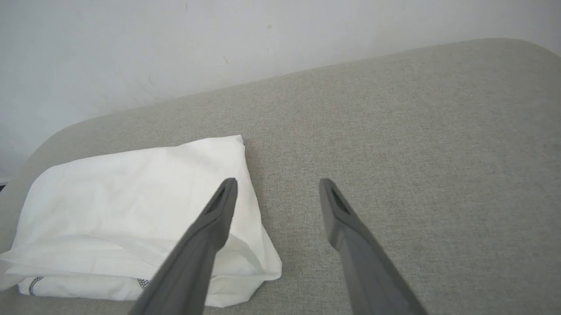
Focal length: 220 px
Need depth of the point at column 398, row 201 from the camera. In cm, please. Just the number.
19.4
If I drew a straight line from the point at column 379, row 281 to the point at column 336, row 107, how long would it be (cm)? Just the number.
26.6
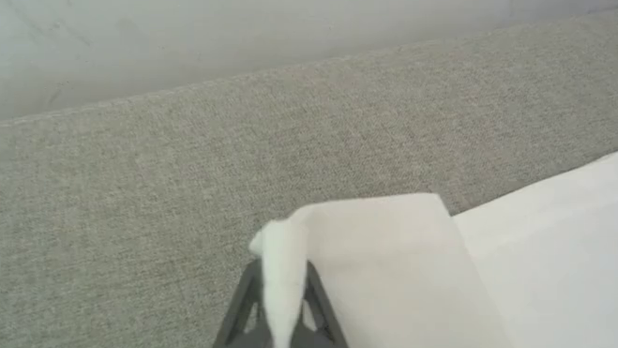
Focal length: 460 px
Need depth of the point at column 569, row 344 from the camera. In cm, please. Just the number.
13.5
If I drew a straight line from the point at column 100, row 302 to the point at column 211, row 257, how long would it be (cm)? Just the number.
3.4
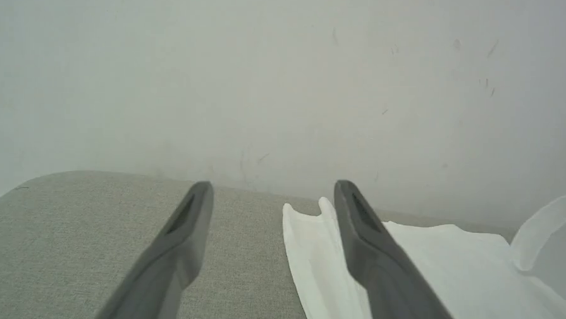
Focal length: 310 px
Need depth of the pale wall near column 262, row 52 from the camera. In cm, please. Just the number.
50.7
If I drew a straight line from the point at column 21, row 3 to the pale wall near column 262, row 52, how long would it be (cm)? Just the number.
38.4
